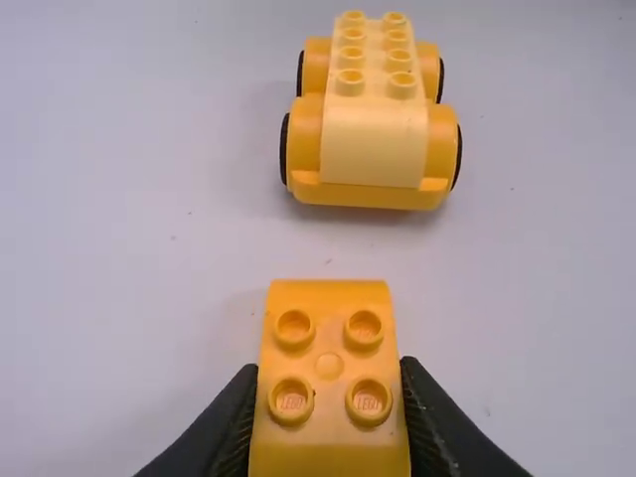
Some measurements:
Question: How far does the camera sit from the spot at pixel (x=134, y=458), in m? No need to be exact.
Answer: Roughly 0.09 metres.

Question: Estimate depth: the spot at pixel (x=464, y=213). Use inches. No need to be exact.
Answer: Roughly 6 inches.

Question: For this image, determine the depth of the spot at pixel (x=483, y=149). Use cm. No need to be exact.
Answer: Roughly 17 centimetres.

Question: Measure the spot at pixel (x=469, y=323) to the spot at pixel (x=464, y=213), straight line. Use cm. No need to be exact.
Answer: Roughly 5 centimetres.

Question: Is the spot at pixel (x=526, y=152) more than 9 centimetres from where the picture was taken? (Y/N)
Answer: Y.

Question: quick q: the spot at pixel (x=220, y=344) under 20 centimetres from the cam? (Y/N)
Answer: Y.

